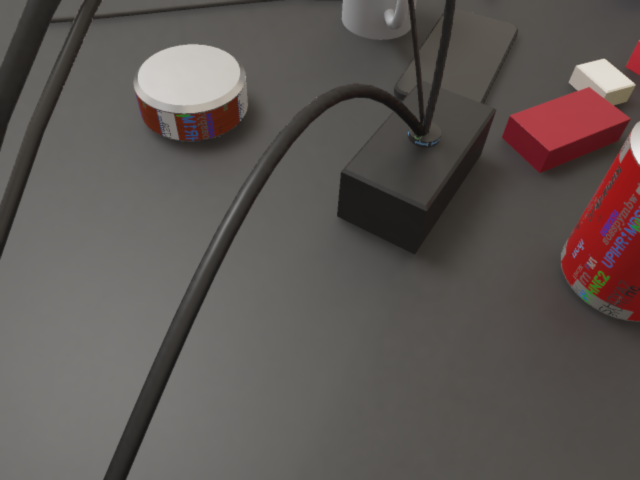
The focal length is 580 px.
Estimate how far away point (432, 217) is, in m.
0.379
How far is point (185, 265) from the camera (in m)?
0.375
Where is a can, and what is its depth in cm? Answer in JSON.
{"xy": [191, 92], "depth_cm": 43.0}
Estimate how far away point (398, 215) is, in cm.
36.7
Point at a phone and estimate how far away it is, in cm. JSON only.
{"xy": [466, 56], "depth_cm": 51.8}
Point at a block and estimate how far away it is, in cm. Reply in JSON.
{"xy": [564, 129], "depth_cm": 43.7}
